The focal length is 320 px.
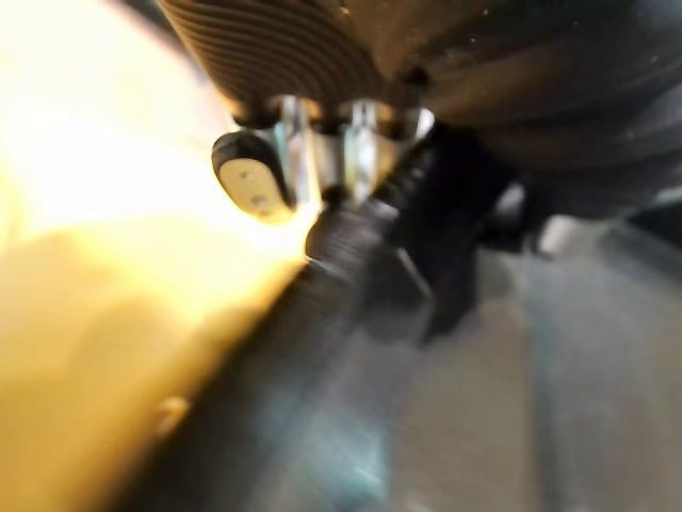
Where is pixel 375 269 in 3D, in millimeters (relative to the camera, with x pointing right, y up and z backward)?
(5, -1, -63)

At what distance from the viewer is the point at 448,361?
0.387 ft

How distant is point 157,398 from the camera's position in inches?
4.32

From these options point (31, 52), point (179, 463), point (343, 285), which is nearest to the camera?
point (179, 463)

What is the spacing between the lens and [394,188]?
65 millimetres

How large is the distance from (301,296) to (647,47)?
0.054 metres

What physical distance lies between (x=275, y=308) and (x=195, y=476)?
23 mm

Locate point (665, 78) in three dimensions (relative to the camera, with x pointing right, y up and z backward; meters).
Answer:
(0.039, 0.023, -0.039)

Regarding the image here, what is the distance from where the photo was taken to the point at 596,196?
0.062 meters

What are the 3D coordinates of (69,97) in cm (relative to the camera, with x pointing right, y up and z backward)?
(-9.3, 5.5, -10.5)

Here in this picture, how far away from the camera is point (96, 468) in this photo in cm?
10.2

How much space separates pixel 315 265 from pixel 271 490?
0.032 m

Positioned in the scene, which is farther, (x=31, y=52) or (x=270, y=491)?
(x=31, y=52)

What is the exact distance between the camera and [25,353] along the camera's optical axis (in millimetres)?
115

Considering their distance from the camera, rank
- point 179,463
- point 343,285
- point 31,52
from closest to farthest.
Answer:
1. point 179,463
2. point 343,285
3. point 31,52

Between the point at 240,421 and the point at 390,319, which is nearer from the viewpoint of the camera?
the point at 240,421

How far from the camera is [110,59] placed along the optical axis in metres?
0.106

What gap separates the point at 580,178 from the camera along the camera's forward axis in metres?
0.058

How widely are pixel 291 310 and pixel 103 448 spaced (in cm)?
10.5

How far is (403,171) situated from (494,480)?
99 millimetres

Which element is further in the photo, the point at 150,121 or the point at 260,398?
the point at 150,121

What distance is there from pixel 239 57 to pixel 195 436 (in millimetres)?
60

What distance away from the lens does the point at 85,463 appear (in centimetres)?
10.3
